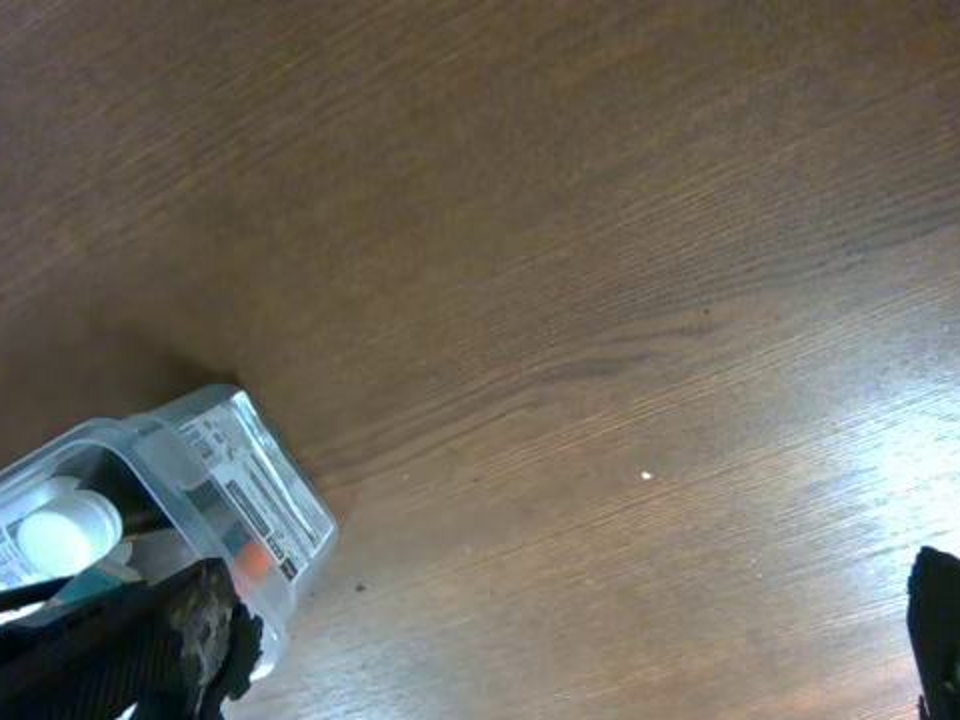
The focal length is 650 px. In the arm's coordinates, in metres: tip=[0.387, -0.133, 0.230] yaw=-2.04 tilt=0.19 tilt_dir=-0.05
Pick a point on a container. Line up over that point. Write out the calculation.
Container: at (187, 463)
Going straight down, the gripper lands at: (589, 310)
Error right in the image ≈ -0.171 m
Error up in the image ≈ -0.057 m
Image right, in the arm's axes = (cos(yaw), sin(yaw)) = (cos(-2.04), sin(-2.04)) = (-0.452, -0.892)
Image up, in the arm's axes = (-sin(yaw), cos(yaw)) = (0.892, -0.452)
Move = error right * image right + error up * image up = -0.171 * (-0.452, -0.892) + (-0.057) * (0.892, -0.452) = (0.026, 0.178) m
New position = tip + move = (0.387, -0.133) + (0.026, 0.178) = (0.413, 0.045) m
Length of the move = sqrt(0.026^2 + 0.178^2) = 0.180 m
Lined up before moving (within 0.02 m)? 0.180 >= 0.02, so no
